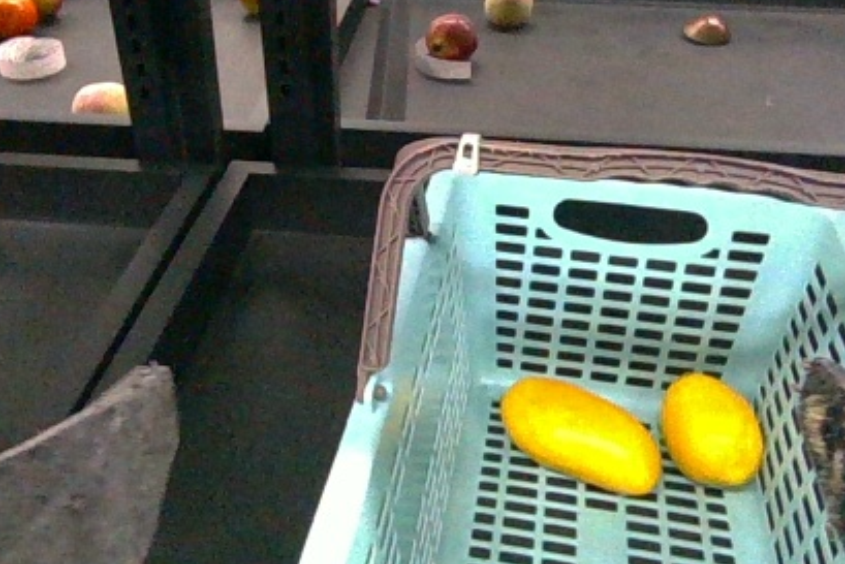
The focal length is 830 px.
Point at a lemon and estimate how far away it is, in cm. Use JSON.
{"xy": [711, 428], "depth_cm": 57.3}
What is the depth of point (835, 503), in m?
0.091
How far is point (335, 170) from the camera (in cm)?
88.5
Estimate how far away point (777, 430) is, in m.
0.559
